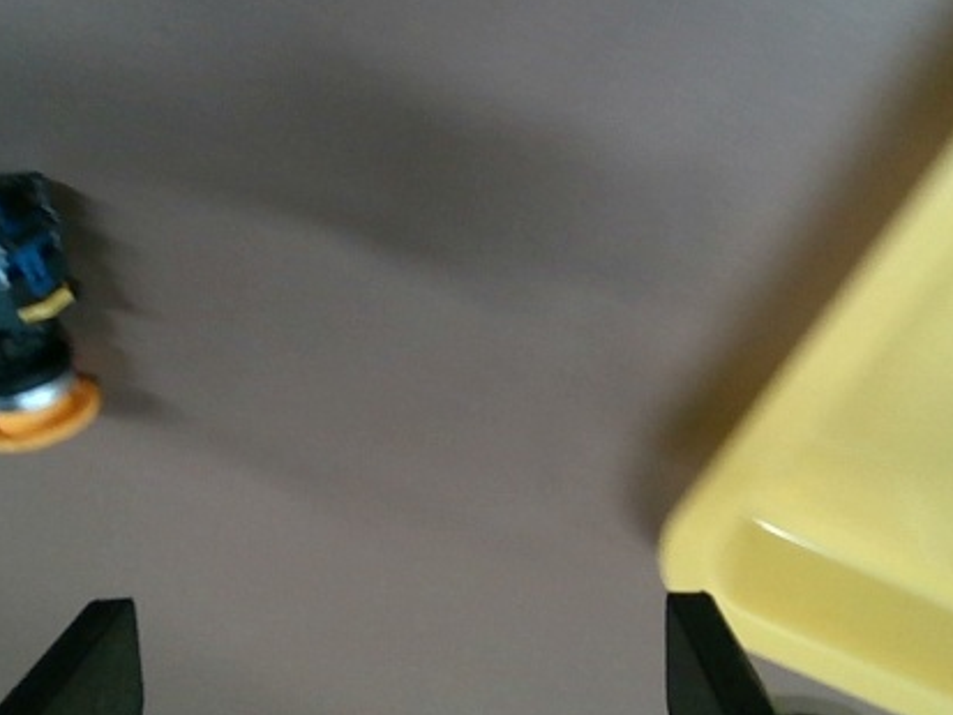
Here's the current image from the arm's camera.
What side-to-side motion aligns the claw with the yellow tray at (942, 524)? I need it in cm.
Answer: 15.7 cm to the right
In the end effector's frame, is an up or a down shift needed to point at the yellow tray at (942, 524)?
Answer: down
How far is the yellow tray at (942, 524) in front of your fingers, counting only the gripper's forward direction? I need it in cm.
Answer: ~10.1 cm
